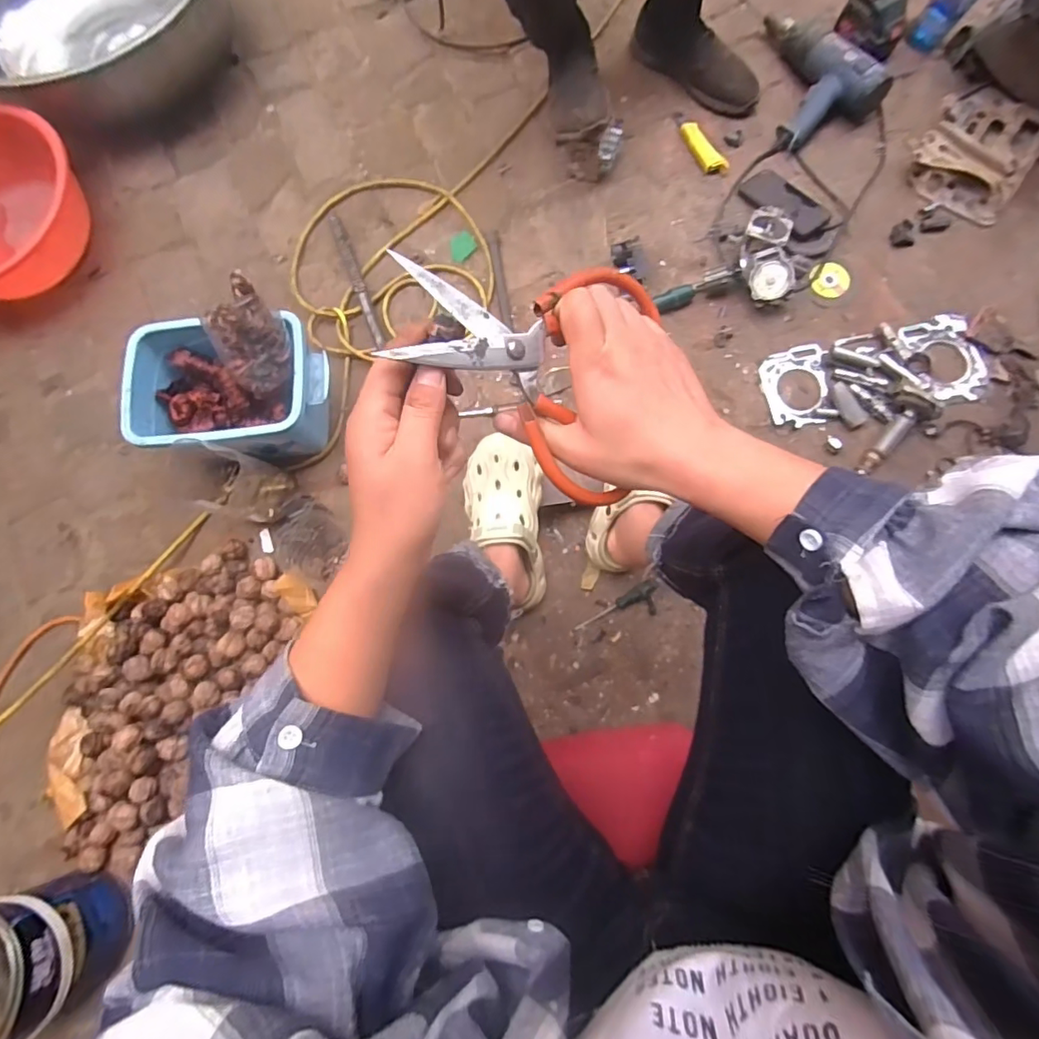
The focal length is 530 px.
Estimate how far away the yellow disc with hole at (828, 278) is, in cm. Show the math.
Edges: (810, 281), (851, 281)
Physical size parallel to the image plane ~ 7.0 cm
Size in the image = 851 - 810 = 41 px
Depth = focal length * physical size / size in the image = 530 * 7.0 / 41 = 90.5 cm
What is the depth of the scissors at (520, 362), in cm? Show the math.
Edges: (389, 251), (623, 499)
Physical size parallel to the image plane ~ 20.4 cm
Size in the image = sqrt((623 - 389)**2 + (499 - 251)**2) = 341 px
Depth = focal length * physical size / size in the image = 530 * 20.4 / 341 = 31.7 cm
